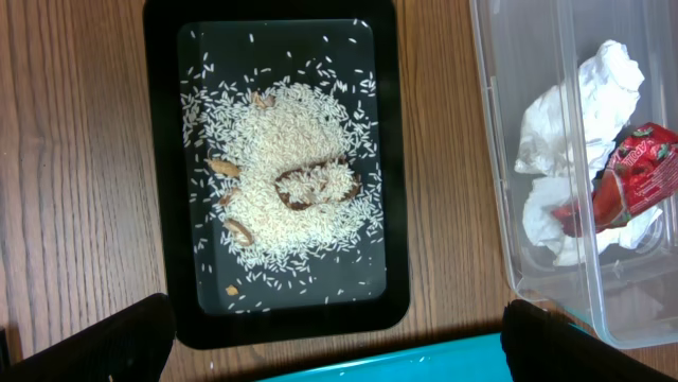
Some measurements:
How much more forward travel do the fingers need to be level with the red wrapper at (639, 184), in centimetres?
20.4 centimetres
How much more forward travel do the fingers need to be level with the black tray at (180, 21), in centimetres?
24.2 centimetres
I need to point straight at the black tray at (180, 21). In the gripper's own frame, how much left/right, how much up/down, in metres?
0.131 metres to the left, 0.075 metres up
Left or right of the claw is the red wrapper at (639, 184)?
right
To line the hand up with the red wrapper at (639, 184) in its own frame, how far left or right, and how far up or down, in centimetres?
26.5 centimetres to the right, 5.4 centimetres down
